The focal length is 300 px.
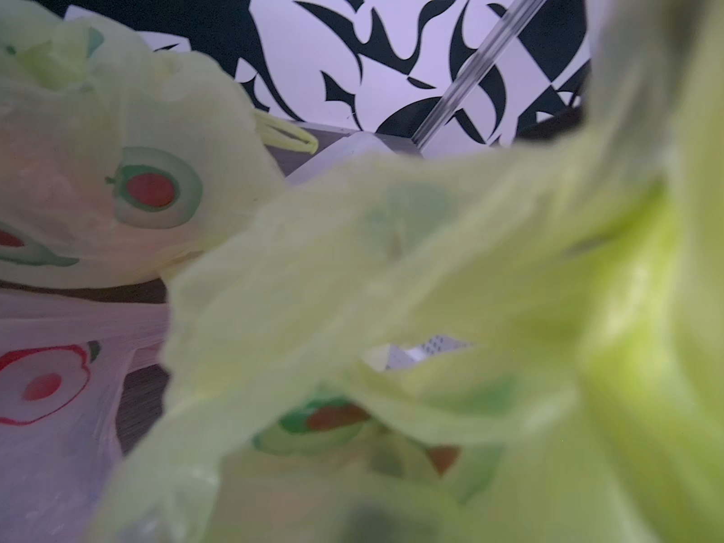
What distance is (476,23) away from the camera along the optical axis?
57.0 cm

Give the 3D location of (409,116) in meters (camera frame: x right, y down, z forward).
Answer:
(0.119, -0.355, 0.724)

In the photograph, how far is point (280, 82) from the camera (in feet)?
1.674

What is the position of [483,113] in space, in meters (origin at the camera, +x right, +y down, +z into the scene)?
(0.286, -0.347, 0.673)

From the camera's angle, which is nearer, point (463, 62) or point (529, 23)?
point (529, 23)

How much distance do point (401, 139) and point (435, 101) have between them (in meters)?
0.117

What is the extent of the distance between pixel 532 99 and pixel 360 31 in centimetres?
37.4

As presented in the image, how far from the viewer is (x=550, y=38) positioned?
54.3 centimetres

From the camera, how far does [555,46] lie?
1.771ft

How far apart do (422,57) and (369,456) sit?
2.267ft

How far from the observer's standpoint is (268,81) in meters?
0.500

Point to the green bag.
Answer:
(492, 291)

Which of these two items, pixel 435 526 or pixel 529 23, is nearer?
pixel 435 526

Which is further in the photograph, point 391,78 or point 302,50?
point 391,78

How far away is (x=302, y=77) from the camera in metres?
0.518

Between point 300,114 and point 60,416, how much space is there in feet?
1.691

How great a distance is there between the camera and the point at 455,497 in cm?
6.6

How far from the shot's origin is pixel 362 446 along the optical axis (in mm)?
80
